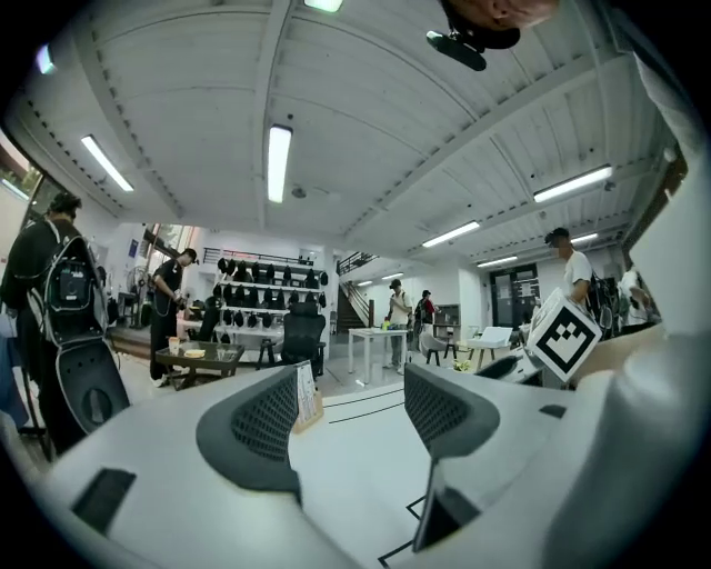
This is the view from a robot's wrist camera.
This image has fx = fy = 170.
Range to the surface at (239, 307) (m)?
2.47 metres
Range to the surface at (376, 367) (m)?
2.97 metres
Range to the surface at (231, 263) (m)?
2.43 metres
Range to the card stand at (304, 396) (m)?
0.34 metres
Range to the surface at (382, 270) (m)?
5.20 metres
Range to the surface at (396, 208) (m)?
2.85 metres
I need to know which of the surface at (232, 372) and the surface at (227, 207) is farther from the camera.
the surface at (227, 207)
